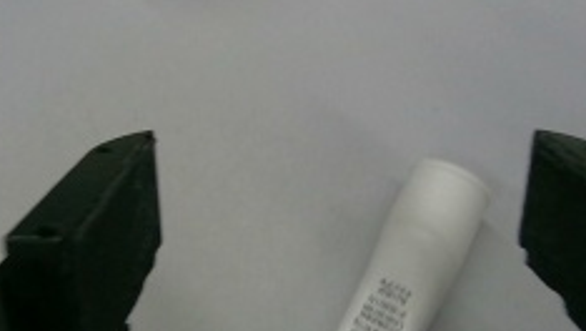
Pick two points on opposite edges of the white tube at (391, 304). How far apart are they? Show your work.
Real size ≈ 2.0 cm
Opposite edges: (358, 289), (431, 323)
Size in the image = √((431 - 358)² + (323 - 289)²) = 81 px
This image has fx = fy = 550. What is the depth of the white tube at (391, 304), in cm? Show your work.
Distance from the camera = focal length × real size / size in the image = 550 × 2.0 / 81 = 13.6 cm
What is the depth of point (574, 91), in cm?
18.5
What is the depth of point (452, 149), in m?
0.182
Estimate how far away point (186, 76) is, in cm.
21.6
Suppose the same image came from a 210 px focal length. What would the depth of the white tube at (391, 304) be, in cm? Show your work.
Distance from the camera = focal length × real size / size in the image = 210 × 2.0 / 81 = 5.2 cm
